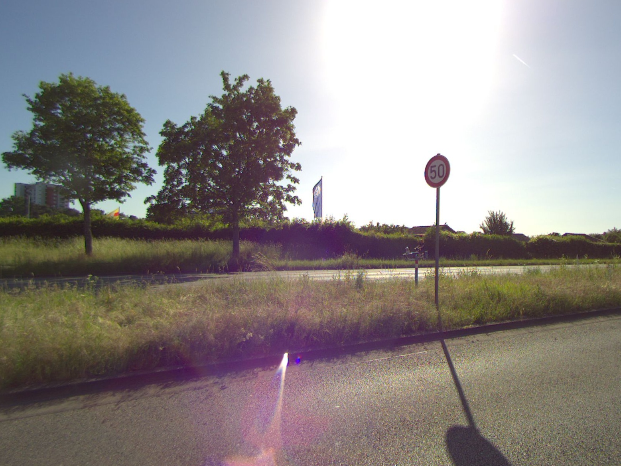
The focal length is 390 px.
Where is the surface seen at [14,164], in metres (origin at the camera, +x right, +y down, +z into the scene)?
(-15.02, -3.34, 20.84)

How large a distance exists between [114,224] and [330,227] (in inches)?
753

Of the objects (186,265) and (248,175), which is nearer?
(186,265)

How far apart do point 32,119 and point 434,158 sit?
25.4 meters

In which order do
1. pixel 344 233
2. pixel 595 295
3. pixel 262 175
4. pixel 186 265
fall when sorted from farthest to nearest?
1. pixel 344 233
2. pixel 262 175
3. pixel 186 265
4. pixel 595 295

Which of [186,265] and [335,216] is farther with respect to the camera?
[335,216]

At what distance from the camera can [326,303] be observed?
21.2 feet

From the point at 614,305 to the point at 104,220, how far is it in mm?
36625

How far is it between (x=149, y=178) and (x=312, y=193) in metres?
19.2

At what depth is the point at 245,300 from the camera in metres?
6.19

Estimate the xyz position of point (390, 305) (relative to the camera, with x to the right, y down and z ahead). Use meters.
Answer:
(1.30, 1.13, 6.29)

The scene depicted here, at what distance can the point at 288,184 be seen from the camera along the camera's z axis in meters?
27.2

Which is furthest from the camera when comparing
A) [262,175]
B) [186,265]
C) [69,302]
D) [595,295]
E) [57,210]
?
[57,210]

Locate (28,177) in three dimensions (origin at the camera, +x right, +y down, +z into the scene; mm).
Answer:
(-16881, -3165, 24520)

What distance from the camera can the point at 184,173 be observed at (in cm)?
2827

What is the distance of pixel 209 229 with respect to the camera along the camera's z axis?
38.2 meters

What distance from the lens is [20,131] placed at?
22.9 metres

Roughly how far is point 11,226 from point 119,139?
14.7 metres

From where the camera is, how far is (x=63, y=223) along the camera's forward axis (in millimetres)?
33746

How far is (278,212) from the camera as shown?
30703mm

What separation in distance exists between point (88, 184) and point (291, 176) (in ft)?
42.8

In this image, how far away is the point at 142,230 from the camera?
3664 centimetres

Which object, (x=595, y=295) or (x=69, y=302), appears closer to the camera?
(x=69, y=302)
